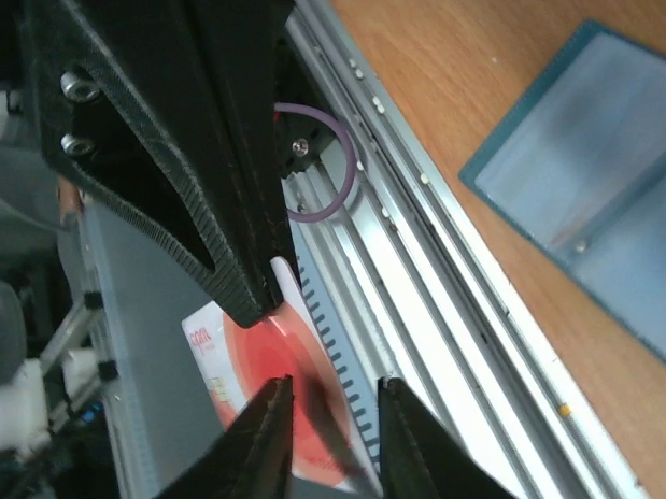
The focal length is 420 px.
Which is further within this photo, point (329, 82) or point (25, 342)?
point (25, 342)

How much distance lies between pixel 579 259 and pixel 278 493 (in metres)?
0.19

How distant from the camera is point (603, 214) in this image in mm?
204

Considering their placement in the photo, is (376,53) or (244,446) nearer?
(244,446)

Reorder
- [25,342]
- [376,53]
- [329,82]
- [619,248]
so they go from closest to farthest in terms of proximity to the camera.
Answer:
[619,248]
[376,53]
[329,82]
[25,342]

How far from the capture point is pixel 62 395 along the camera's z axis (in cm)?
71.7

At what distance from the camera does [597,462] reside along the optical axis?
215mm

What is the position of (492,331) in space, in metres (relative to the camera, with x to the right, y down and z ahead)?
(0.096, 0.050, 0.256)

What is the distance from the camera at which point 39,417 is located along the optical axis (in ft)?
2.43

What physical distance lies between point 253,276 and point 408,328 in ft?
0.71

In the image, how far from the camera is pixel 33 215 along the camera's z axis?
776 millimetres

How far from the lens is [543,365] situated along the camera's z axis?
0.23m

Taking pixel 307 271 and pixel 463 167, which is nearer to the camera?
pixel 463 167

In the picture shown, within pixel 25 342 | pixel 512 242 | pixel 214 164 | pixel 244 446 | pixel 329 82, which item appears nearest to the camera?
pixel 244 446

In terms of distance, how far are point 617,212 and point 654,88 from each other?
5.8cm

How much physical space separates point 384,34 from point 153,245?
383mm

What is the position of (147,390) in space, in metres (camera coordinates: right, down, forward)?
(-0.239, 0.183, 0.542)

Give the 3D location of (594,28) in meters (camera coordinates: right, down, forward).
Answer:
(0.132, -0.112, 0.211)

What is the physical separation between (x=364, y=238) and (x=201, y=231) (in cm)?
23.1

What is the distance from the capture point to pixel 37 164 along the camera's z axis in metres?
0.83

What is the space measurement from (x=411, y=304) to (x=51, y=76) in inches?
9.55

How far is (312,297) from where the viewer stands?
346mm

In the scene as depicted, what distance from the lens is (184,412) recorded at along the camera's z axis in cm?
47.9
